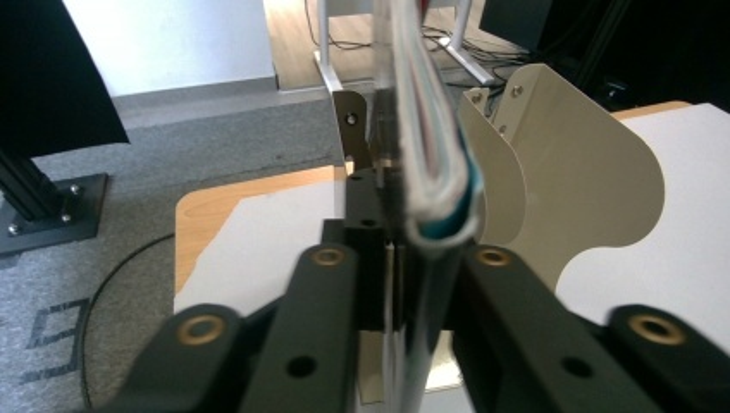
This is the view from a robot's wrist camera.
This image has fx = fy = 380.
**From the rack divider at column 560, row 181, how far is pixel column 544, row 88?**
about 7.1 centimetres

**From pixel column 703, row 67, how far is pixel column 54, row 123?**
about 207.4 centimetres

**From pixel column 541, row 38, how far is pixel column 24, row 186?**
about 210.1 centimetres

